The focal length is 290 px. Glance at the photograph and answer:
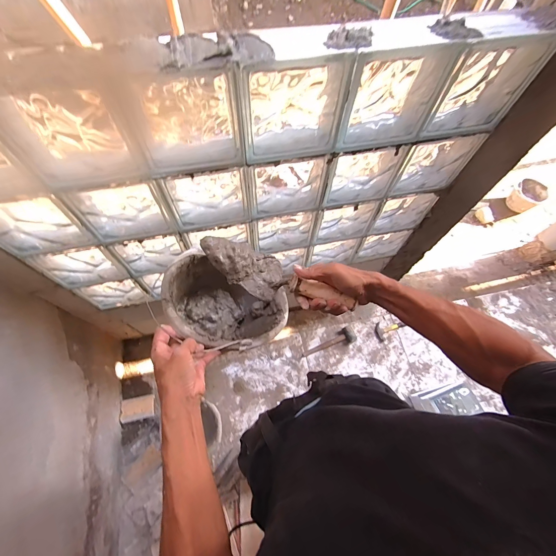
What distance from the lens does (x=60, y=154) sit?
0.505 metres

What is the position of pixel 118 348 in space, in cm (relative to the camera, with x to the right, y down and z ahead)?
(-75.6, 33.5, 136.2)

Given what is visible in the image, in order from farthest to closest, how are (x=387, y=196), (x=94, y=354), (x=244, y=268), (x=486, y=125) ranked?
(x=94, y=354), (x=387, y=196), (x=486, y=125), (x=244, y=268)

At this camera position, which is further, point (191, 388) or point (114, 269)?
point (114, 269)

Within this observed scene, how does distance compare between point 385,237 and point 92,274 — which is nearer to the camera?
point 92,274

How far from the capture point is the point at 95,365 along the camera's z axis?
113.2 centimetres

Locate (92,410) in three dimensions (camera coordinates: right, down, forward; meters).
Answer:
(-0.690, 0.491, 1.068)

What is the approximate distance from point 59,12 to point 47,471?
184.4 centimetres

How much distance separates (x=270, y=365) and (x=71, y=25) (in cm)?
185.2

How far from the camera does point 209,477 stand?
36.9 cm

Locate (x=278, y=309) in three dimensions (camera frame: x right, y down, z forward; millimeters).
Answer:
(1, 67, 600)

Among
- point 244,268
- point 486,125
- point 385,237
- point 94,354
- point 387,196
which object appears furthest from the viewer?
point 94,354

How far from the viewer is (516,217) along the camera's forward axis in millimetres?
1998

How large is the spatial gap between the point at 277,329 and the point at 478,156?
68.0cm

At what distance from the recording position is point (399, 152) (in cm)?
66.5

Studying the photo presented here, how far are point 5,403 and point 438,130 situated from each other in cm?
119.9

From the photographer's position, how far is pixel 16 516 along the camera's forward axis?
0.690 meters

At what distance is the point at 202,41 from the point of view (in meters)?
0.426

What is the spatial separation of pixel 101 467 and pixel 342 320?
119.2 centimetres

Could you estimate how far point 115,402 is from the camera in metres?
1.248

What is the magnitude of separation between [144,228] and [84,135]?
247 millimetres

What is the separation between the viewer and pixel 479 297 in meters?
1.609
